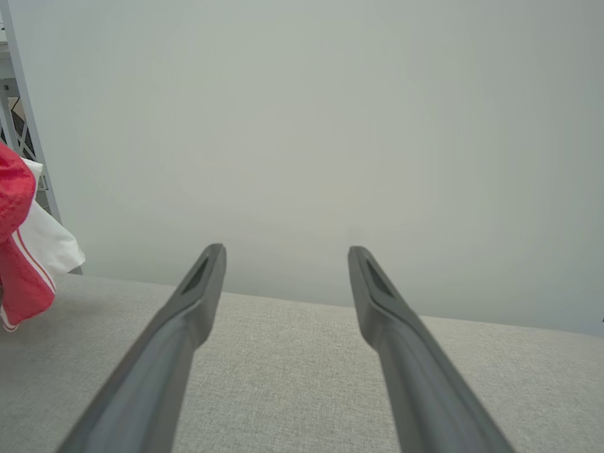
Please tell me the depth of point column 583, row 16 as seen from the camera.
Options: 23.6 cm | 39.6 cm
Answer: 39.6 cm
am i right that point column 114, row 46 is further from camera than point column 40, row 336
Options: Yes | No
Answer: Yes
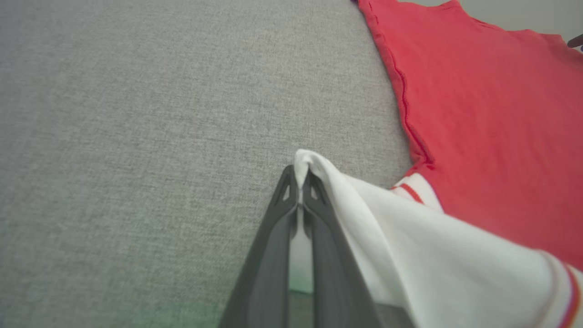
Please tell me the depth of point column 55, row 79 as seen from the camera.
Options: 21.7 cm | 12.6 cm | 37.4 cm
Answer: 12.6 cm
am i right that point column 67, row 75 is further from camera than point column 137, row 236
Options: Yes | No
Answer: Yes
